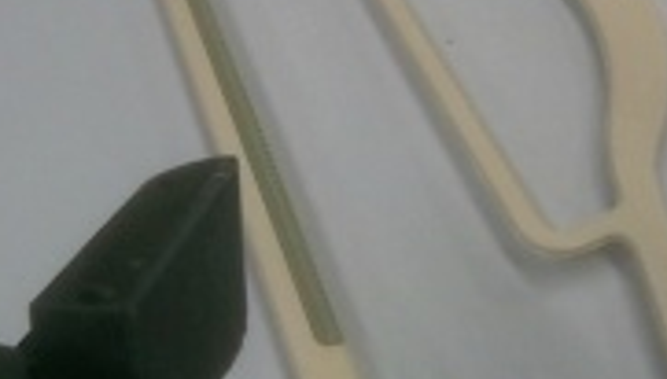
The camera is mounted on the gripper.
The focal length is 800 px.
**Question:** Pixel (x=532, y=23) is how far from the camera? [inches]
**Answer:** 9.0 inches

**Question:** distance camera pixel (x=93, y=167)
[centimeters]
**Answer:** 22.5 centimeters

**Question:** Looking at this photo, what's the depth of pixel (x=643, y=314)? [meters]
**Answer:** 0.179 meters

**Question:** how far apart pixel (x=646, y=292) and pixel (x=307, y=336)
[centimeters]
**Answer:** 7.9 centimeters

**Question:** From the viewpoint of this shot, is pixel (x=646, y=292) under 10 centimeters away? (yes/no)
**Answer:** No

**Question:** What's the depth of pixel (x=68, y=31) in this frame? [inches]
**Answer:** 10.0 inches

